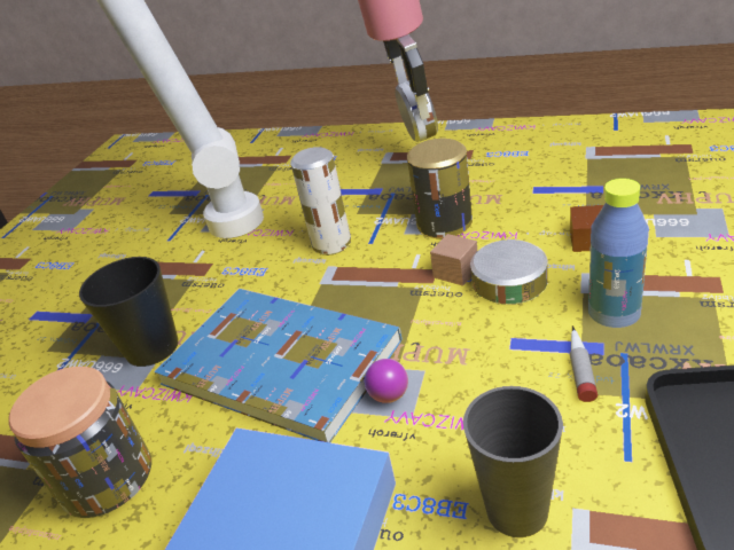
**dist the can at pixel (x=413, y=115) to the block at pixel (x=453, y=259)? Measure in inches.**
They're about 10.0 in apart.

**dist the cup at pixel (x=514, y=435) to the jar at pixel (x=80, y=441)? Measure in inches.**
They're about 13.9 in apart.

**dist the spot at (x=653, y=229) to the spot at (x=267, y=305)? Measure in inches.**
They're about 18.5 in apart.

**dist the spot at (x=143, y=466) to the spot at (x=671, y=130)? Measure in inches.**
They're about 33.6 in apart.

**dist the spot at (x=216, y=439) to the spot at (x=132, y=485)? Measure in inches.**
They're about 3.4 in apart.

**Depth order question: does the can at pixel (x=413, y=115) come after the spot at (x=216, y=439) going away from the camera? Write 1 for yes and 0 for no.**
1

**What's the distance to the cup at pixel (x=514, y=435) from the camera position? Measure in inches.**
Estimated at 20.9 in.

